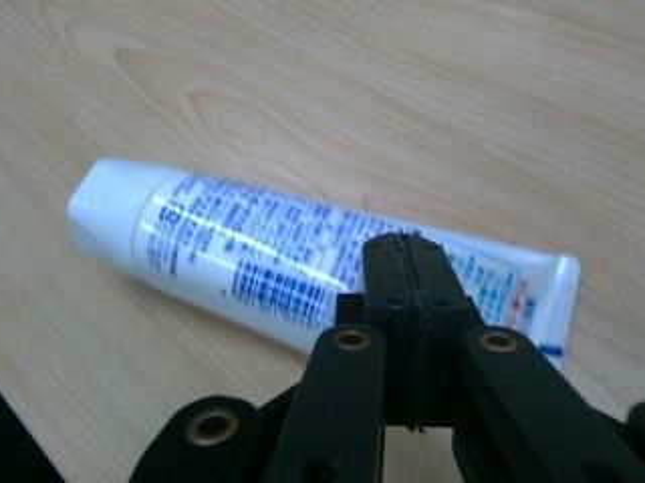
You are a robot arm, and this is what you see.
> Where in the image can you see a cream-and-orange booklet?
Can't see any cream-and-orange booklet.
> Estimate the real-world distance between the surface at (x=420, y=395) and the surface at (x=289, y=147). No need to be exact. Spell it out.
Five inches.
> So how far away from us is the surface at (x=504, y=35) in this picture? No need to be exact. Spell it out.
Seven inches.
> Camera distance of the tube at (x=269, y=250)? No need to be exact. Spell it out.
Five inches.
